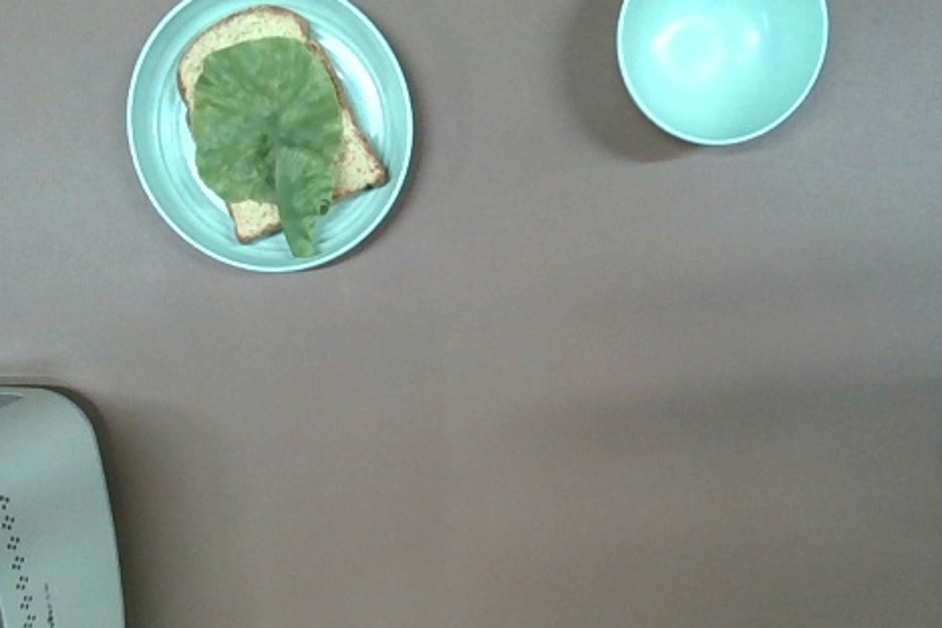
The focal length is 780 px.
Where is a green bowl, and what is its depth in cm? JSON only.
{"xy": [721, 25], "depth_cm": 53.7}
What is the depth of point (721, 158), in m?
0.567
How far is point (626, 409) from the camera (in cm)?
60.4
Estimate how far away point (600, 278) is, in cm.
58.5
